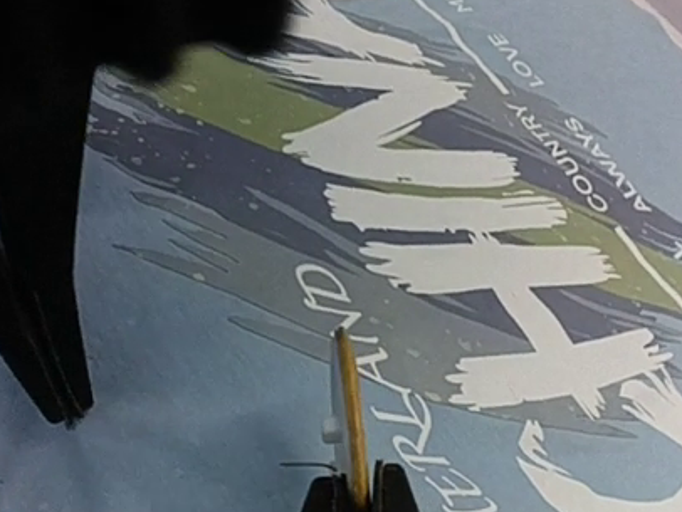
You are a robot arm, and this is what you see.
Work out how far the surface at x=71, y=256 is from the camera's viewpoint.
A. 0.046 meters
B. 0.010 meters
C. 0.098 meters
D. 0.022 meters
C
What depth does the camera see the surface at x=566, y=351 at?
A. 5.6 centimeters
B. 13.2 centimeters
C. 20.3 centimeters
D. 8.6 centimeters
C
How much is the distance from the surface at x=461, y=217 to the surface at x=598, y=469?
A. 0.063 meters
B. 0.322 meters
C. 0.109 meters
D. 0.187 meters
C
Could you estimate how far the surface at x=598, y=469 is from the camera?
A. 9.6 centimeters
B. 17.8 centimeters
B
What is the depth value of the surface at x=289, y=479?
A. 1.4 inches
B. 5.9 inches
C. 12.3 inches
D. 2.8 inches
B
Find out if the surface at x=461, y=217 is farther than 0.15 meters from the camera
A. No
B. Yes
B
